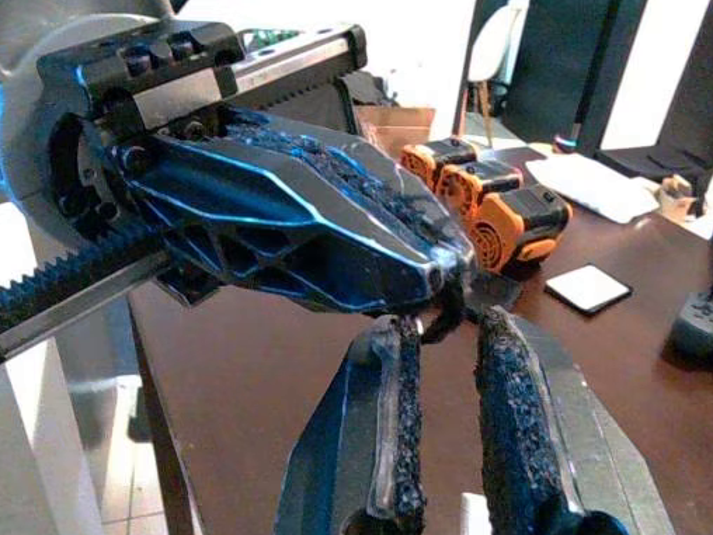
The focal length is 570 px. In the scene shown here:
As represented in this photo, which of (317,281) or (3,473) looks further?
(3,473)

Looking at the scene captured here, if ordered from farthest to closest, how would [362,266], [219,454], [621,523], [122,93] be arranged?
[219,454] → [122,93] → [362,266] → [621,523]

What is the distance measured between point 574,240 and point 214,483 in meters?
0.485

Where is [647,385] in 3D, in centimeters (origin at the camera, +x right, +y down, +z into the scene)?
(23.2, 9.4, 43.6)

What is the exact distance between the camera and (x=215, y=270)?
0.352 feet

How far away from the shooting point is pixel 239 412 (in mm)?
391

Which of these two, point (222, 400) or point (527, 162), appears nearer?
point (222, 400)

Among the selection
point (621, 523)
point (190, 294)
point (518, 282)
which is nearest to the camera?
point (621, 523)

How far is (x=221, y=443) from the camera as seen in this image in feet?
1.210

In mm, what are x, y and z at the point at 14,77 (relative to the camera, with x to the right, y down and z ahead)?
(-72, -40, 123)

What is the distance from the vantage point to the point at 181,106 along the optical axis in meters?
0.116

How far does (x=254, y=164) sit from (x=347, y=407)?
0.042 meters

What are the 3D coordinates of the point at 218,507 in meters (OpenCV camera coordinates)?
(-0.079, 0.137, 0.329)

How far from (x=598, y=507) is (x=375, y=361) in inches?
1.38

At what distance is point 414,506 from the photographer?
67 millimetres

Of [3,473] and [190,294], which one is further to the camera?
[3,473]

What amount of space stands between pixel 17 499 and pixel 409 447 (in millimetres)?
700

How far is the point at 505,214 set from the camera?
0.517 metres

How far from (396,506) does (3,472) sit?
675 mm

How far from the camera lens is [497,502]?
0.075 meters

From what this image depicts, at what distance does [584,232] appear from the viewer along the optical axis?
2.202ft

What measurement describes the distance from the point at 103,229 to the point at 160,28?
0.153 feet

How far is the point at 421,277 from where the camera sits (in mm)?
79
